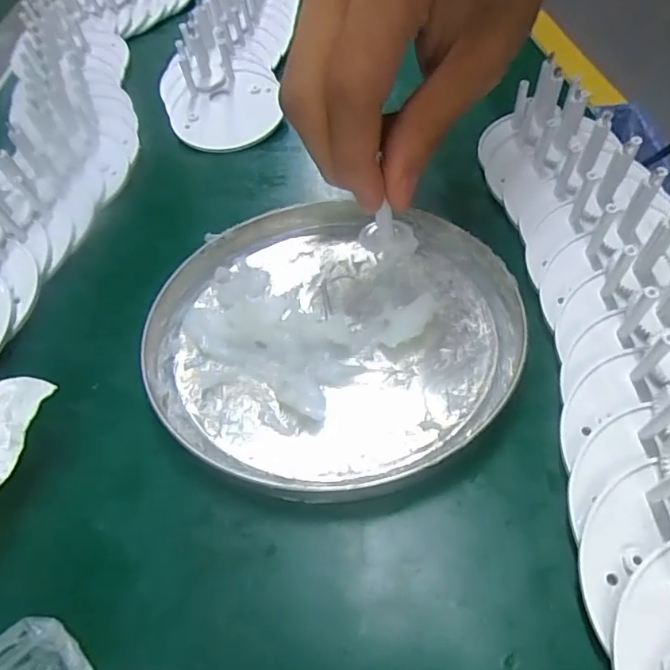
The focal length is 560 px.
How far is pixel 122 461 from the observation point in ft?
0.56

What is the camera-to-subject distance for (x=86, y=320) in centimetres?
21.5

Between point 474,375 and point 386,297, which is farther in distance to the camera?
point 386,297

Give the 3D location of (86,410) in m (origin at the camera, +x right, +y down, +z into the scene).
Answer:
(-0.083, 0.025, 0.187)

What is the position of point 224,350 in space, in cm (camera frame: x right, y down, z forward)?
(-3.9, 0.5, 19.5)

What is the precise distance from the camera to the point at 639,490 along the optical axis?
142 millimetres

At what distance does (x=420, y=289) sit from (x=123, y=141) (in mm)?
180

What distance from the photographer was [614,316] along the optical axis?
0.586 feet

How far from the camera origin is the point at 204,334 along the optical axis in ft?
0.65

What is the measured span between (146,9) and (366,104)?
33.5 cm

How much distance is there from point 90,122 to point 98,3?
0.17m

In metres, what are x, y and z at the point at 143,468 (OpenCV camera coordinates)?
(-0.058, 0.040, 0.169)

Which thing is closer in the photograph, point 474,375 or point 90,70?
point 474,375

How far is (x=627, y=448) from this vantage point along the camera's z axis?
150mm

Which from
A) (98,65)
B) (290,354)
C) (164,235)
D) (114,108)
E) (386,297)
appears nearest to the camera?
(290,354)

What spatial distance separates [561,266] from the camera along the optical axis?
201mm

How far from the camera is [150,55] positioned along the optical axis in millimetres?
386

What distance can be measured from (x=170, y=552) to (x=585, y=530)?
10.9 cm

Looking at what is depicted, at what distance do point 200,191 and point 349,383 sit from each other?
5.42 inches

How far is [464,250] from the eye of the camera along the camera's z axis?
0.21 meters

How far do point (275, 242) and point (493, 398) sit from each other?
11.2 centimetres

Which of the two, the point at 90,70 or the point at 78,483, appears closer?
the point at 78,483

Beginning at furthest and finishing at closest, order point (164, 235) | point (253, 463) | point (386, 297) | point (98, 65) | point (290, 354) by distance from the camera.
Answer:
point (98, 65), point (164, 235), point (386, 297), point (290, 354), point (253, 463)
